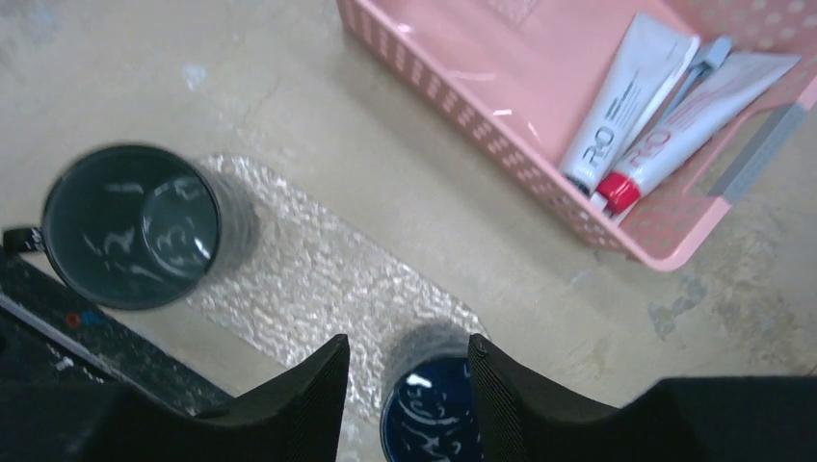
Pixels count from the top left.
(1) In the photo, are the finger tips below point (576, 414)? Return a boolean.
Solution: False
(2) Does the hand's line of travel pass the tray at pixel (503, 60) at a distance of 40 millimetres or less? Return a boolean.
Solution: False
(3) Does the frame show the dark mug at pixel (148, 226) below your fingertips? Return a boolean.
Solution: False
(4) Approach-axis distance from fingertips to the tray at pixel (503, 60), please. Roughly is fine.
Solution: Roughly 10 inches
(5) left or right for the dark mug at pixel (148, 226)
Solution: Left
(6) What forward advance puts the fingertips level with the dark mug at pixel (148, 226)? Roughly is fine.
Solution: Roughly 6 inches
